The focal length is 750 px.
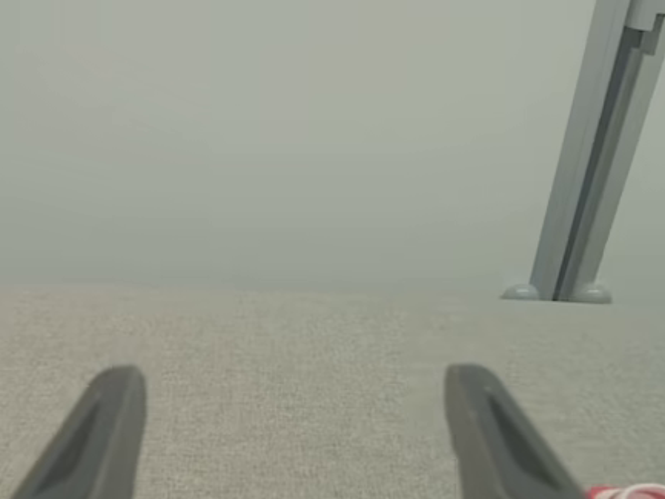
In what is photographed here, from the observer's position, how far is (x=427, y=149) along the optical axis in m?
0.700

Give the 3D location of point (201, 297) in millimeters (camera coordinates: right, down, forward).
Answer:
(-74, 28, 428)

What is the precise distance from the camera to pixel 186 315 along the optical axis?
40.8 centimetres

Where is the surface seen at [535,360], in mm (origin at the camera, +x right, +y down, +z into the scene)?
(104, 57, 383)

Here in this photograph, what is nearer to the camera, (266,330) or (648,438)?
(648,438)

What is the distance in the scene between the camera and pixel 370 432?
0.316 m

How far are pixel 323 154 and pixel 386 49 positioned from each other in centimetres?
10.4

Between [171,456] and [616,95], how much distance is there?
0.566m

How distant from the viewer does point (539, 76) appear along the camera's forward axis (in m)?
0.682

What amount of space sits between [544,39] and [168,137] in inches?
13.26

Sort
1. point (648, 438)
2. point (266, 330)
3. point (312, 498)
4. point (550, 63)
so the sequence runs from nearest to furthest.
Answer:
point (312, 498) < point (648, 438) < point (266, 330) < point (550, 63)

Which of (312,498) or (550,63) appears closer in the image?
(312,498)

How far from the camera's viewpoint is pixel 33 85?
657 mm

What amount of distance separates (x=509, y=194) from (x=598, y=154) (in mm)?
90

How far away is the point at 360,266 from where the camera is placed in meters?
0.743

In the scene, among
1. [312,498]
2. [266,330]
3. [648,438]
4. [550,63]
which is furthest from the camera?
[550,63]

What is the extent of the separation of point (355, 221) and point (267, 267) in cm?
9.6

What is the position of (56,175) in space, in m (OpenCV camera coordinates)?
(-0.251, -0.066, 0.688)

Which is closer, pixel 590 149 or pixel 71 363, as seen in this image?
pixel 71 363

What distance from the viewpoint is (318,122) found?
2.247ft

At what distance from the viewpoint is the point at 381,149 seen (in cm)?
69.7

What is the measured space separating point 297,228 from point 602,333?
1.192 ft

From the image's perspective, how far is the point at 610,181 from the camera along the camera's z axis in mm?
729
